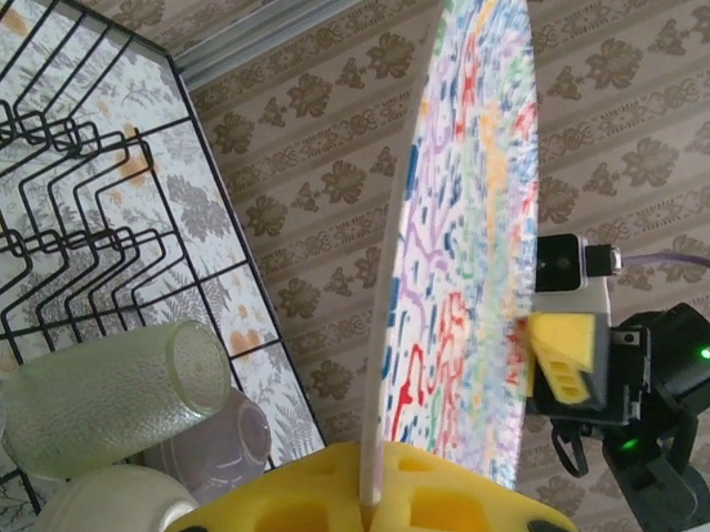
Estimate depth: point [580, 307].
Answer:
340 mm
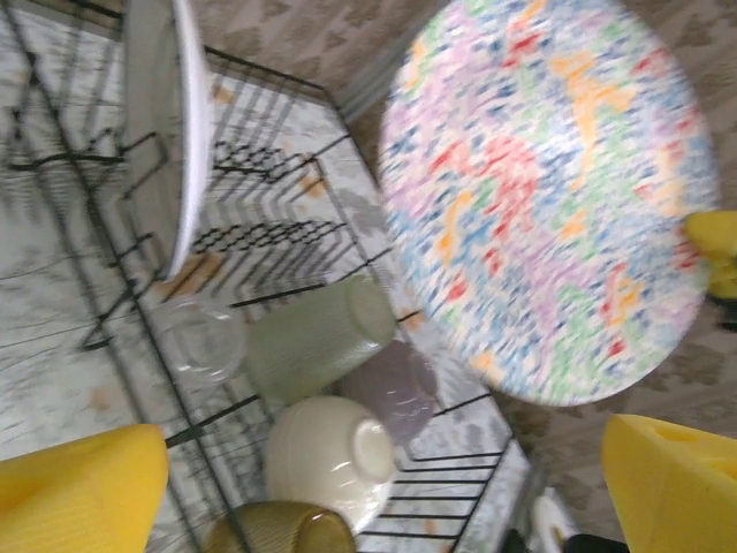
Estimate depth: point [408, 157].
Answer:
228 mm
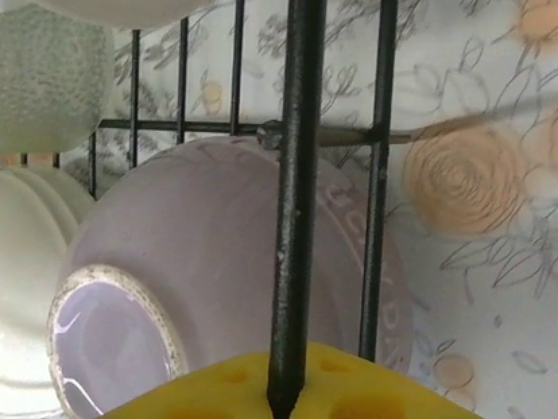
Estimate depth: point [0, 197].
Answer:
205 mm
